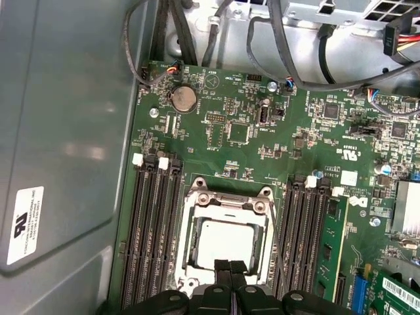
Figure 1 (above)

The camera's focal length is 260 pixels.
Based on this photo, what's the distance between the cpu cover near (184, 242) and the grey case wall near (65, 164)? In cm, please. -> 11.9
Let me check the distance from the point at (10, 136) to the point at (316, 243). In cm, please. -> 21.3
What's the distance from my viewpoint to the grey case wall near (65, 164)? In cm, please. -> 13.1
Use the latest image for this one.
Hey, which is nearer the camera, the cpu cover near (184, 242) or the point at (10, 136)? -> point at (10, 136)
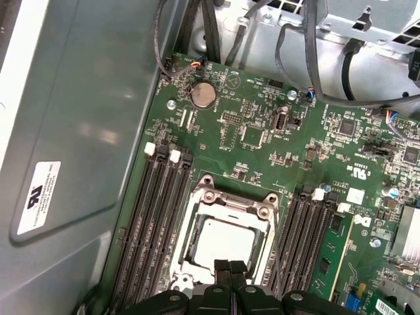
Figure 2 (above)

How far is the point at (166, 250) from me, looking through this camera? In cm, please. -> 21.3
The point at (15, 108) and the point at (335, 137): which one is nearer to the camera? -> point at (15, 108)
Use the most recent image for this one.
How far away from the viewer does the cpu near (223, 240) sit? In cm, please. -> 20.8
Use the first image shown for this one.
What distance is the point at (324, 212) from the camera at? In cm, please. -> 20.7
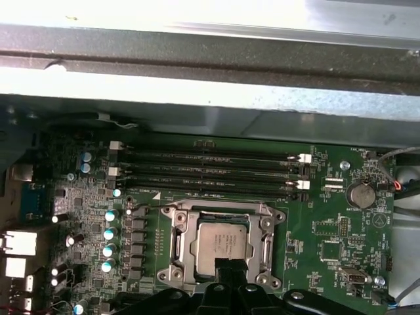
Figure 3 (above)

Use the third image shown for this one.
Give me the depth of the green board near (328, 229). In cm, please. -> 21.6
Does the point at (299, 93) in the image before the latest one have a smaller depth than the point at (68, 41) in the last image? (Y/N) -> N
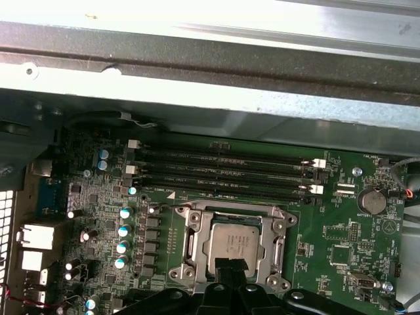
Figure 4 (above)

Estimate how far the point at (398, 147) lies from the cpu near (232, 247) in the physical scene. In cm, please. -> 14.2
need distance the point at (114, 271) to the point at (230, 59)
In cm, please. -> 21.0
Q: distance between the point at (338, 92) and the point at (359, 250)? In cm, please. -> 19.9
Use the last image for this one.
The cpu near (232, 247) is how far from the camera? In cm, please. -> 21.1
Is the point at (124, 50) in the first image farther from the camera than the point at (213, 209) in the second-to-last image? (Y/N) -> N
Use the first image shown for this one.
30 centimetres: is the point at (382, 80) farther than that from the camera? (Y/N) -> N
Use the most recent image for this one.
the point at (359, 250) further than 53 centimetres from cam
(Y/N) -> N
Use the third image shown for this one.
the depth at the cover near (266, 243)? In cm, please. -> 20.9
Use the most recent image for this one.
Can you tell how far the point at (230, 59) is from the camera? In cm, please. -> 7.0
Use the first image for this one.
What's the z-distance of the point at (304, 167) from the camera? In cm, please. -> 21.5
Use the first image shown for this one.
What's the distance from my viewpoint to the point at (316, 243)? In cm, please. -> 21.2
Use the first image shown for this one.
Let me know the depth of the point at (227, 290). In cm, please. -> 10.4
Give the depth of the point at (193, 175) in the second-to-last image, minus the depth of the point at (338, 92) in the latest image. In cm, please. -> 14.4
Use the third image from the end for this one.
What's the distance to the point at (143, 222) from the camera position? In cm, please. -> 21.2
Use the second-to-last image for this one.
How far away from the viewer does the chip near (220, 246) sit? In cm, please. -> 20.8
